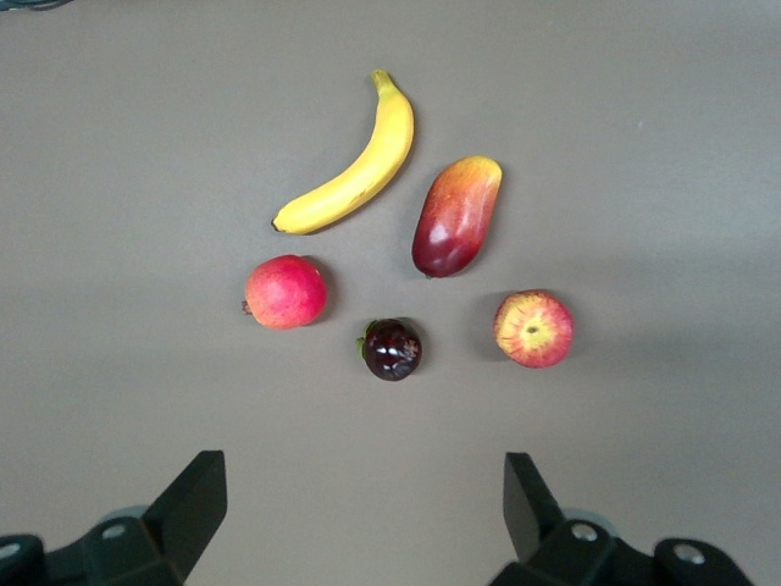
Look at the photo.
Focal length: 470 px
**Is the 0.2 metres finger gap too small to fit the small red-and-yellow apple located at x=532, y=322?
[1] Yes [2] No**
[2]

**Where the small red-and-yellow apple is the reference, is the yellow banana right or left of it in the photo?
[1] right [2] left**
[2]

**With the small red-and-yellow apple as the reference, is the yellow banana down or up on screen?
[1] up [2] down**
[1]

